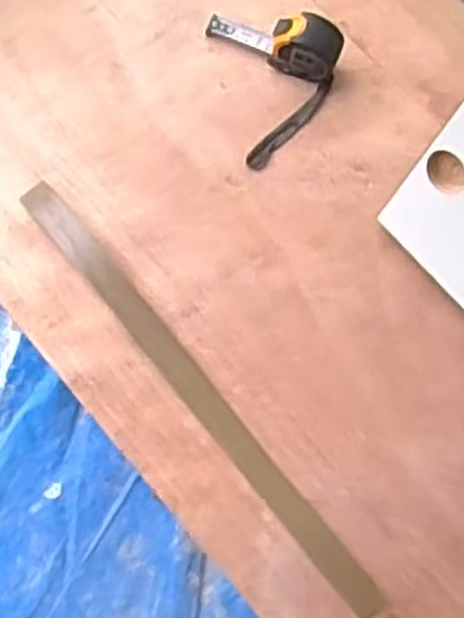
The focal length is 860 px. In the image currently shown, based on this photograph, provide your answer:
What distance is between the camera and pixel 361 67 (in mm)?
779

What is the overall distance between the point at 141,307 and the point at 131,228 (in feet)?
0.23

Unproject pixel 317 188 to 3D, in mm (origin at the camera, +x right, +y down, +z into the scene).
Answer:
(75, -105, 750)

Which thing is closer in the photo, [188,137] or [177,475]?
[177,475]

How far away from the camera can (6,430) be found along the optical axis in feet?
4.31

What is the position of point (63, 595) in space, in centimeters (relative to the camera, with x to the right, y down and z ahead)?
(-24.2, 41.0, 125.6)

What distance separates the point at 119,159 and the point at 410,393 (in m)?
0.32

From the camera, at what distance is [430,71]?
78.4 cm

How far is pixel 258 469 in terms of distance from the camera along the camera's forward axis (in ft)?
2.27

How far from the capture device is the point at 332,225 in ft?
2.44

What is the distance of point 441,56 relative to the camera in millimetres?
787

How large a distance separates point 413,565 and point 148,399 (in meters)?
0.24

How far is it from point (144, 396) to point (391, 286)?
226mm

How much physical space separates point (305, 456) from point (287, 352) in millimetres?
86

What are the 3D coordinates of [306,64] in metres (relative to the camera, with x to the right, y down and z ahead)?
(0.065, -0.213, 0.743)

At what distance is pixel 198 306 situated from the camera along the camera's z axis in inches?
28.44

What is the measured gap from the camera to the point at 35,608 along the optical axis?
1251mm

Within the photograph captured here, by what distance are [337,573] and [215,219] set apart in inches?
12.02

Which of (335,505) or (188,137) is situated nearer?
(335,505)

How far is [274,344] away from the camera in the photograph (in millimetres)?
720
